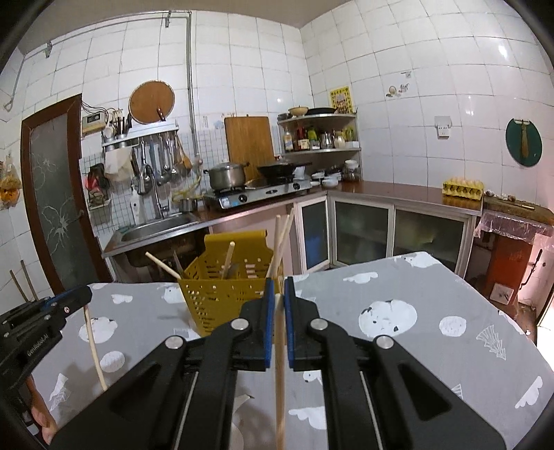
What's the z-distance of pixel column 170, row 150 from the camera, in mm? 1350
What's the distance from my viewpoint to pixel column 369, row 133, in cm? 166.6
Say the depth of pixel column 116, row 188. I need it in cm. 119.9
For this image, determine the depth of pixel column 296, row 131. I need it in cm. 186.8
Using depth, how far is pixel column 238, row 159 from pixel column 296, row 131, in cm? 62.7
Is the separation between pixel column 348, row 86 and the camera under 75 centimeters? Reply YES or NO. NO
